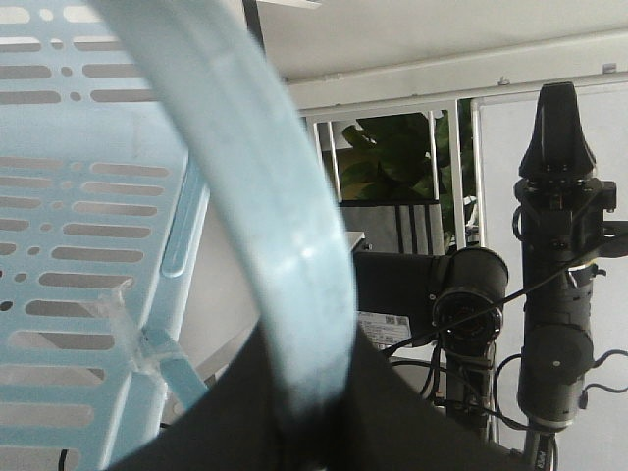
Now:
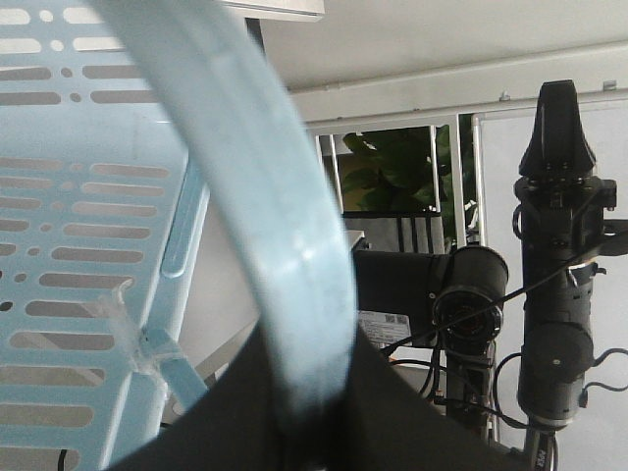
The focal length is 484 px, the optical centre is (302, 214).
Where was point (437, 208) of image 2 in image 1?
[435, 197]
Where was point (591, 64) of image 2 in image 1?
[591, 51]
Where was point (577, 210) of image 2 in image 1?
moved
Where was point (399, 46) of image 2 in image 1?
[398, 34]
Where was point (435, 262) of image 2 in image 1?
moved
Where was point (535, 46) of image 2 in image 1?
[534, 33]
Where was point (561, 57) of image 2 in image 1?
[561, 44]
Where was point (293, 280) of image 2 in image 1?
moved
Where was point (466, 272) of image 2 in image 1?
moved
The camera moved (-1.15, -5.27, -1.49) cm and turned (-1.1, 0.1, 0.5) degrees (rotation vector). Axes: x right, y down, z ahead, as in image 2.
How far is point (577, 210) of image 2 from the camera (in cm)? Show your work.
Same point in image 1: it moved, so can't triangulate
Depth by eye ≈ 39.5 cm
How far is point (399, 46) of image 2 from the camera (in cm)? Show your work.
Same point in image 1: (398, 34)
Lens distortion: small
Without the rotation = (398, 34) rotated by (1.1, -0.1, -0.5) degrees = (396, 23)
Parallax in y = 23 - 46 = -23 px
Pixels from centre = 23 - 214 = -191 px
Depth = (focal length * move down - pixels from centre * move ahead) / parallax = (484 * (-5.27) - (-191) * (-1.49)) / (-23) = (-2550.68 - 284.59) / (-23) = -2835.27 / (-23) = 123.3 cm
